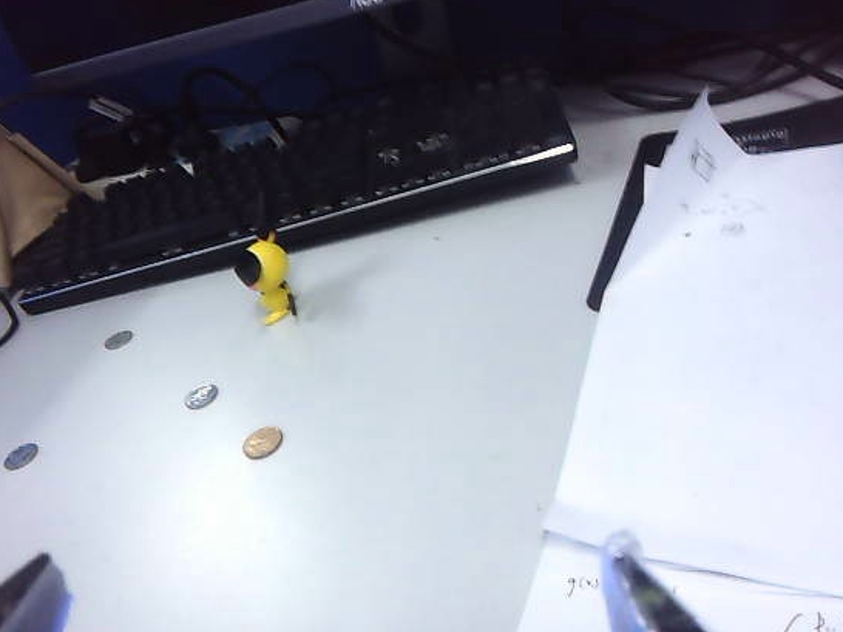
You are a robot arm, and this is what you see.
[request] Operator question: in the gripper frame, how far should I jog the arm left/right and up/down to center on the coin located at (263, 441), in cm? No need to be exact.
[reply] To center the coin located at (263, 441) on the tool axis, the gripper moves 6 cm to the left and 16 cm down.
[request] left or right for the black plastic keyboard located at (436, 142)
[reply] Should be right.
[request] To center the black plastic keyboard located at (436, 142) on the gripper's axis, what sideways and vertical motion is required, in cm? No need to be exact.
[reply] Move 3 cm to the right and 9 cm down.
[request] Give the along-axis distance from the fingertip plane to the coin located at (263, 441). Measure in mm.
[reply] 191 mm or so.
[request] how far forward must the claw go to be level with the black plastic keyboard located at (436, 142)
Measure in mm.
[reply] Approximately 412 mm.
